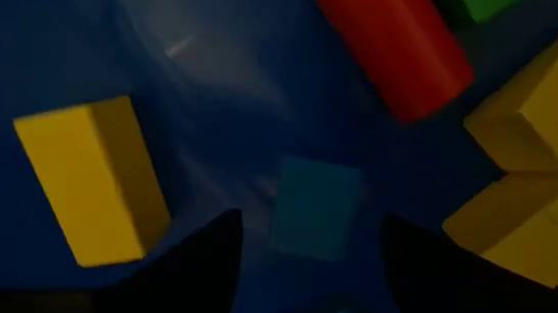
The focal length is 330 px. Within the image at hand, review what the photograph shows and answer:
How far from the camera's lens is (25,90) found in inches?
5.50

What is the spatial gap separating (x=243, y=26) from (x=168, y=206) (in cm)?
8.5

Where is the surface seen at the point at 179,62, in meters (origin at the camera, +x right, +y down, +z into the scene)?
(-0.040, -0.038, 0.133)

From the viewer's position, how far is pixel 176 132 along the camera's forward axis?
14.1 cm

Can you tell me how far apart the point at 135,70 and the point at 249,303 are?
11.7cm

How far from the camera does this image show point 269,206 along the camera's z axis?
146 mm

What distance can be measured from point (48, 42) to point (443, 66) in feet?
0.50

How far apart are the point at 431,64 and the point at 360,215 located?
0.07 m

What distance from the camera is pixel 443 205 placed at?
14.4 cm

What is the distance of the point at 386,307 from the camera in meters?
0.15

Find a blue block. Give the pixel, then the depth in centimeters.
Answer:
[314,206], 13.9 centimeters

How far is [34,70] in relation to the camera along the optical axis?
138 millimetres

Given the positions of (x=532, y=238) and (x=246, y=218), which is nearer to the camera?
(x=532, y=238)

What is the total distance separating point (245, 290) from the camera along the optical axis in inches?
6.11

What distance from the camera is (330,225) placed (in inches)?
5.51

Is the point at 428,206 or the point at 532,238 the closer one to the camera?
the point at 532,238

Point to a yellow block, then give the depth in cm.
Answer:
(95, 177), 12.2 cm

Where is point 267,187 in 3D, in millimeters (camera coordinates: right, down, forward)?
(-5, 14, 144)

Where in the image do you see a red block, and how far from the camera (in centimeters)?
[395, 45], 11.0 centimeters
